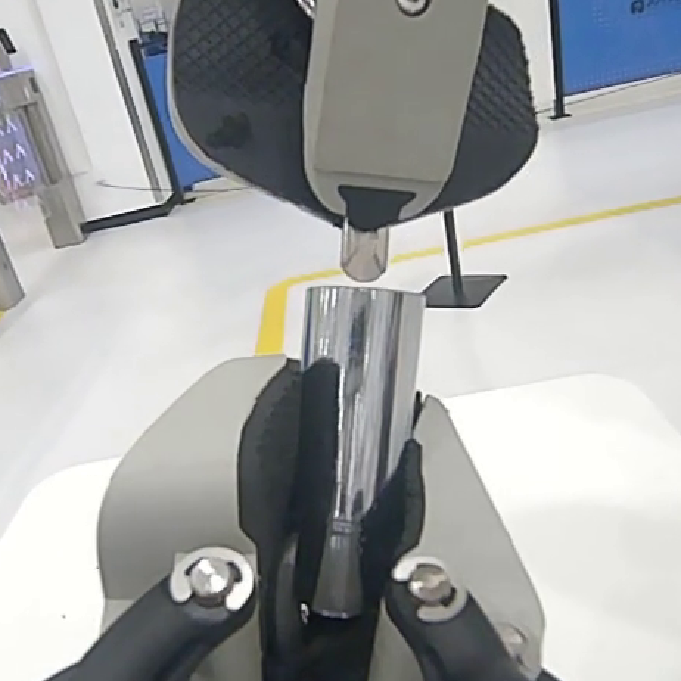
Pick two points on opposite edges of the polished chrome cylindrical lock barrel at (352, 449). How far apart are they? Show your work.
Actual span ≈ 5.2 cm
Edges: (339, 619), (365, 286)
Apparent span = √((365 − 339)² + (619 − 286)²) = 334 px
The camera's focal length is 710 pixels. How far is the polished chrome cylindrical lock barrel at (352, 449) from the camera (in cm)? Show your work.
Distance from the camera = focal length × actual span / apparent span = 710 × 5.2 / 334 = 11.1 cm
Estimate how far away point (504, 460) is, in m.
0.581
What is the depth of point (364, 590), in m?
0.111
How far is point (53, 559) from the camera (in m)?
0.610
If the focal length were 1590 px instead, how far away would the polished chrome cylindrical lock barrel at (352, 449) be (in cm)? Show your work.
Distance from the camera = focal length × actual span / apparent span = 1590 × 5.2 / 334 = 24.8 cm
